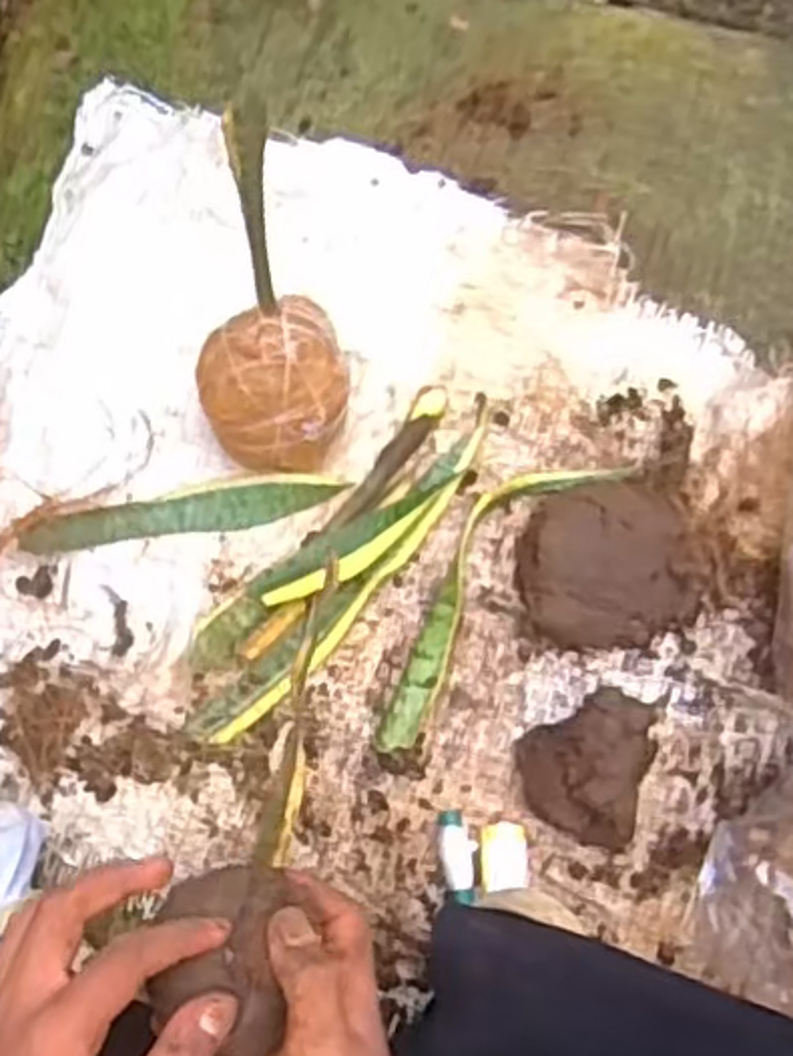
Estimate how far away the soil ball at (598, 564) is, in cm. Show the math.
Edge pixels: (514, 564), (702, 564)
Actual size ≈ 11.6 cm
Apparent size = 702 - 514 = 188 px
Focal length ≈ 1170 px
Distance from the camera = focal length × actual size / apparent size = 1170 × 11.6 / 188 = 72.2 cm
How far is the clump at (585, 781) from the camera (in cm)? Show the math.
Edge pixels: (606, 687), (606, 852)
Actual size ≈ 9.8 cm
Apparent size = 852 - 687 = 165 px
Distance from the camera = focal length × actual size / apparent size = 1170 × 9.8 / 165 = 69.5 cm
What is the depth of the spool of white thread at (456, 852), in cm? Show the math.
Edge pixels: (454, 811), (460, 902)
Actual size ≈ 5.3 cm
Apparent size = √((460 - 454)² + (902 - 811)²) = 91 px
Distance from the camera = focal length × actual size / apparent size = 1170 × 5.3 / 91 = 68.1 cm
